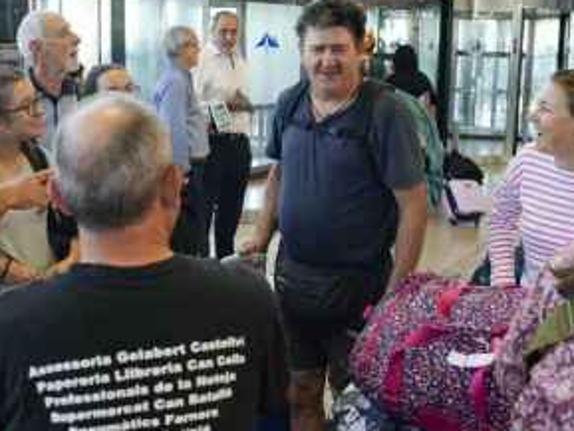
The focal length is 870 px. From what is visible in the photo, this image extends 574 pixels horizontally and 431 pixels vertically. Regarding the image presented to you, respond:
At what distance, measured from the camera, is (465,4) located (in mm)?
13116

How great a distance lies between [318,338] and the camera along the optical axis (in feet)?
8.84

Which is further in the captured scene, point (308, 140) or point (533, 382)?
point (308, 140)

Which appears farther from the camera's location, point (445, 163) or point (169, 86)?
point (445, 163)

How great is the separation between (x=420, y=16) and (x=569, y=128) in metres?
9.65

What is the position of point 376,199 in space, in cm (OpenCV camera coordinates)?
(26, -5, 260)

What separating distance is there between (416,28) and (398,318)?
10.6 meters

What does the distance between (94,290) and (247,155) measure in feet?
15.3

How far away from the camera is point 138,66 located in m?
9.50

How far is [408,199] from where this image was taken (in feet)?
8.38

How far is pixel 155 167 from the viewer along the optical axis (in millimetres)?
1241

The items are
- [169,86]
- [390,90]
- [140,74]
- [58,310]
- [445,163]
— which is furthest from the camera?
[140,74]

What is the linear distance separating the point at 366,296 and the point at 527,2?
451 inches

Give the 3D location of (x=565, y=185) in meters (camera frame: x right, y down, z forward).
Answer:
(0.83, -0.09, 2.66)

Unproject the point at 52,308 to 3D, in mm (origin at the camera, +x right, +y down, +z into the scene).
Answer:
(-330, 131, 1208)

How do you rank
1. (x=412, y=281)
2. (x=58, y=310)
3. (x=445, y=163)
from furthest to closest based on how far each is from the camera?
(x=445, y=163) > (x=412, y=281) > (x=58, y=310)

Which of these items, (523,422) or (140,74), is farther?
(140,74)

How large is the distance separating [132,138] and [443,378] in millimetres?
785

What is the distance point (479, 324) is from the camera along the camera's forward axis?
1730 millimetres

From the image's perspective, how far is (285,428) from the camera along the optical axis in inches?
73.5

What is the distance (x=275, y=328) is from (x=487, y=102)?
14356mm

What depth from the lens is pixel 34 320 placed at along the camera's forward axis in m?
1.21

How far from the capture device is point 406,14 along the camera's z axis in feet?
38.8
